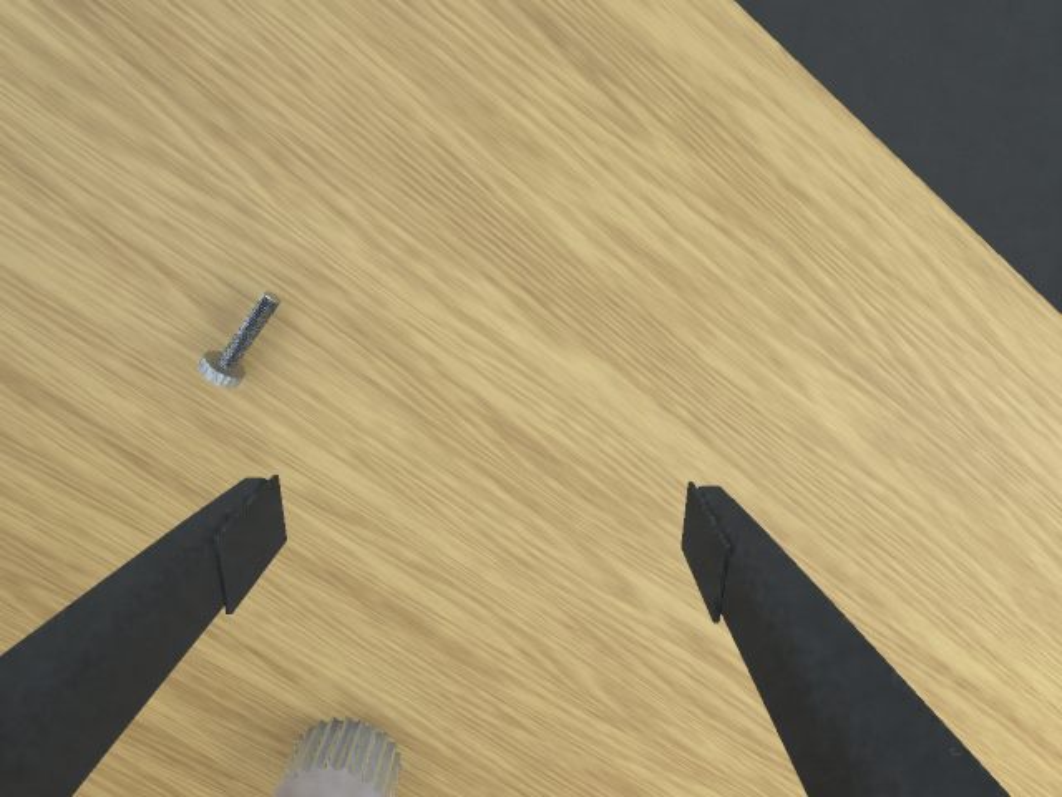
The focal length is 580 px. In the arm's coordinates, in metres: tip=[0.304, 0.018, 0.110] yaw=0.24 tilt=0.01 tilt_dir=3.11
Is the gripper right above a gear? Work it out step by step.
Gear: at (341, 762)
Where the gripper would land: (507, 393)
Error right in the image ≈ -0.066 m
Error up in the image ≈ -0.152 m
Image right, in the arm's axes = (cos(yaw), sin(yaw)) = (cos(0.24), sin(0.24)) = (0.971, 0.238)
Image up, in the arm's axes = (-sin(yaw), cos(yaw)) = (-0.238, 0.971)
Move = error right · image right + error up · image up = -0.066 · (0.971, 0.238) + (-0.152) · (-0.238, 0.971) = (-0.028, -0.163) m
Goal = tip + move = (0.304, 0.018) + (-0.028, -0.163) = (0.276, -0.145) m
Distance to move = √((-0.028)² + (-0.163)²) = 0.165 m
Lined up (within 0.02 m)? 0.165 ≥ 0.02, so no
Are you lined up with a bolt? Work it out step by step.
Bolt: at (229, 362)
Where the gripper would land: (507, 393)
Error right in the image ≈ -0.092 m
Error up in the image ≈ 0.012 m
Image right, in the arm's axes = (cos(yaw), sin(yaw)) = (cos(0.24), sin(0.24)) = (0.971, 0.238)
Image up, in the arm's axes = (-sin(yaw), cos(yaw)) = (-0.238, 0.971)
Move = error right · image right + error up · image up = -0.092 · (0.971, 0.238) + 0.012 · (-0.238, 0.971) = (-0.092, -0.010) m
Goal = tip + move = (0.304, 0.018) + (-0.092, -0.010) = (0.212, 0.008) m
Distance to move = √((-0.092)² + (-0.010)²) = 0.093 m
Lined up (within 0.02 m)? 0.093 ≥ 0.02, so no
